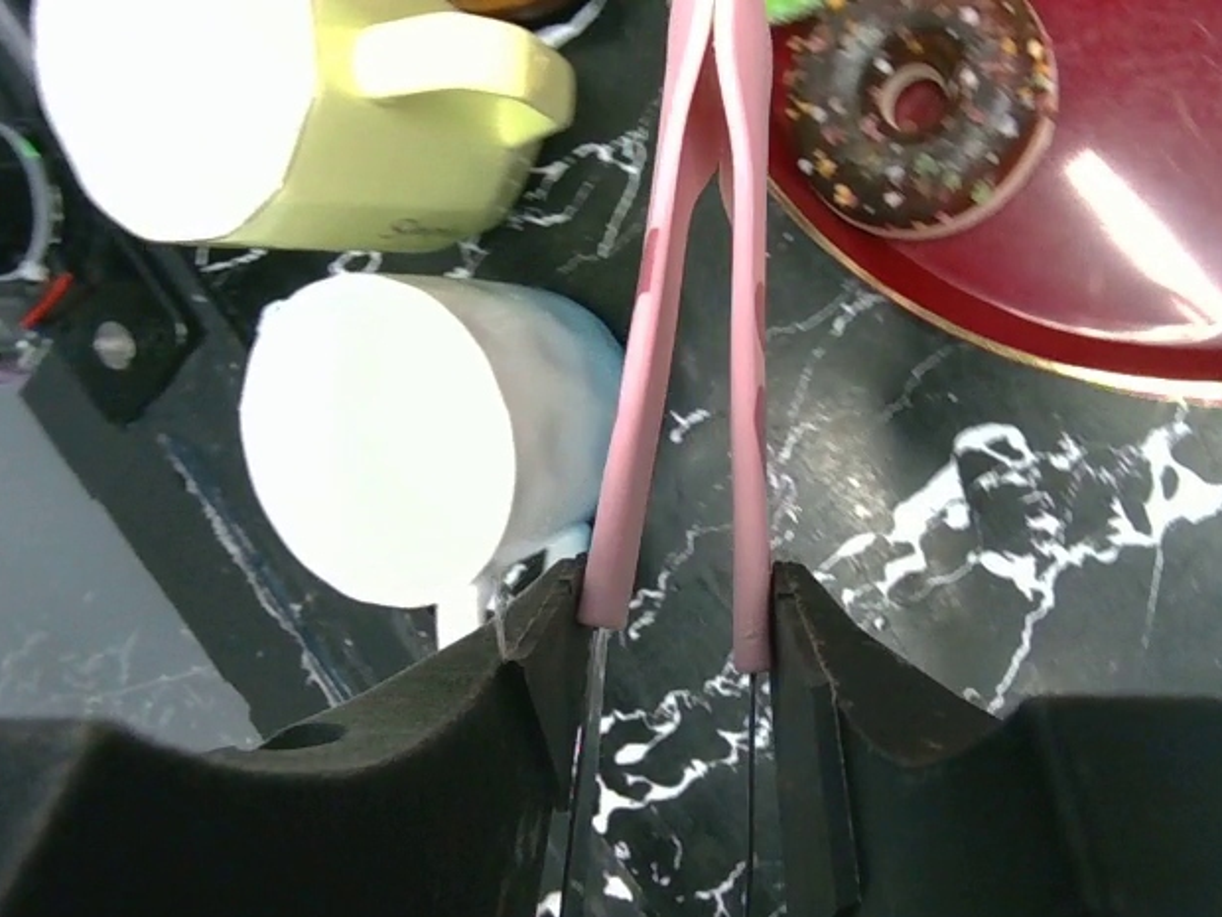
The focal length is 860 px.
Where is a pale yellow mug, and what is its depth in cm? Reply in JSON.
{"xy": [274, 123], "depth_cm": 18.5}
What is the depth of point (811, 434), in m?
0.273
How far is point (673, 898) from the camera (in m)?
0.326
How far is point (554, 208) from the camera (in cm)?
28.9
